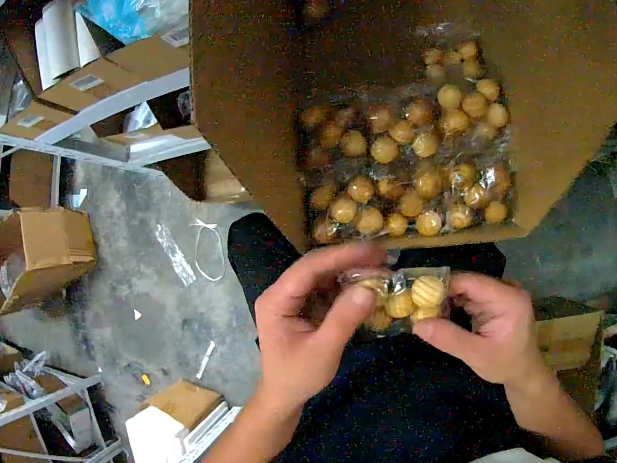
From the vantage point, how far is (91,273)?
1.208m

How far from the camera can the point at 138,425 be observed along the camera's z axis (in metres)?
0.857

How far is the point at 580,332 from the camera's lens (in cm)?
63.3

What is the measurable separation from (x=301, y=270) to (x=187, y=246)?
106.0 cm

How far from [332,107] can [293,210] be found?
0.100 meters

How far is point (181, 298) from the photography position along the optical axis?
3.799 feet

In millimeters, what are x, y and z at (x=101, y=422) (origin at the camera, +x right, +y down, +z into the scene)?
(-1041, 883, 1220)

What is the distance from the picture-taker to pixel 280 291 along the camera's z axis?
0.727 feet

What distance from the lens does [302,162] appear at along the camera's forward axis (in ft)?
0.992

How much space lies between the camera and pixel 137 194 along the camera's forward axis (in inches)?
48.21

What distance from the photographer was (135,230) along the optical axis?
1.207m

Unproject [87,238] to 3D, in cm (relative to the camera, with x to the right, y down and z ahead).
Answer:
(-97.2, 2.2, 125.3)

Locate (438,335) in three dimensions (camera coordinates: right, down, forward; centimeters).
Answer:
(8.9, 7.3, 21.7)

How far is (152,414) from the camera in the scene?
880mm
